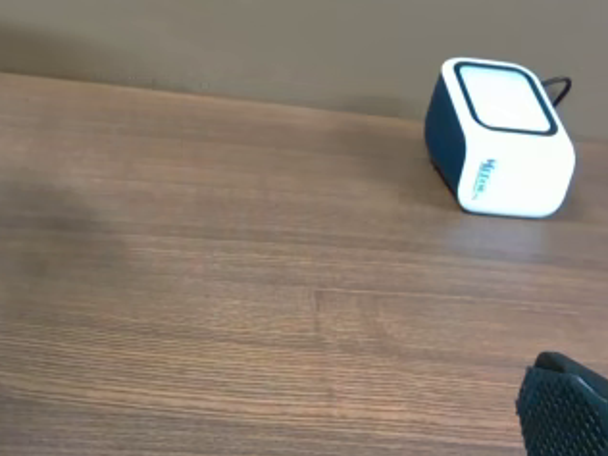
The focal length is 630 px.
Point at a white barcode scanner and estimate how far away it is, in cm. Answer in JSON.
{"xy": [503, 154], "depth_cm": 47.0}
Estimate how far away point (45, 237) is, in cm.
40.0
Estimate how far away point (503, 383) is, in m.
0.339
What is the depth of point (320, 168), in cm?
52.5
